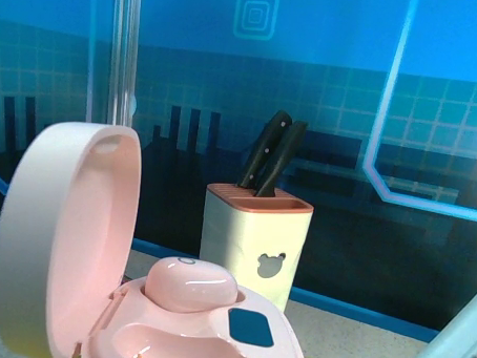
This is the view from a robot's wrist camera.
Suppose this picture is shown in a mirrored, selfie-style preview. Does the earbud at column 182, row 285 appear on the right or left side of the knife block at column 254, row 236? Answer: Right.
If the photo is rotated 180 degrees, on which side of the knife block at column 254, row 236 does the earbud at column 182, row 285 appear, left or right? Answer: Right.
